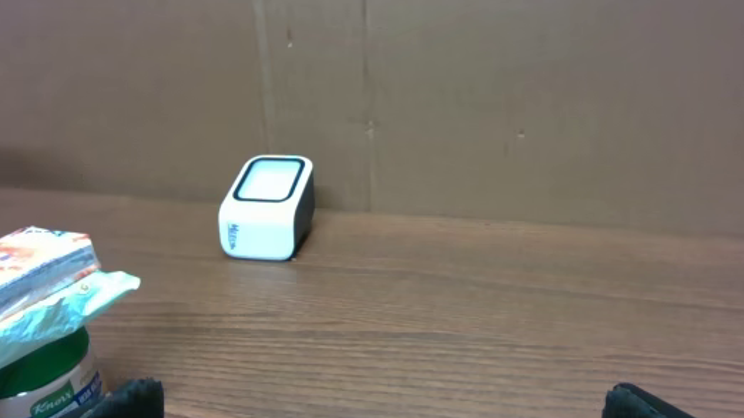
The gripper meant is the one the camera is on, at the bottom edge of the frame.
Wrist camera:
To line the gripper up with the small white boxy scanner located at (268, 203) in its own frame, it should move 13.2 centimetres left and 11.3 centimetres down.
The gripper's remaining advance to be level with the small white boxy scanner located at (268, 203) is 41.5 centimetres.
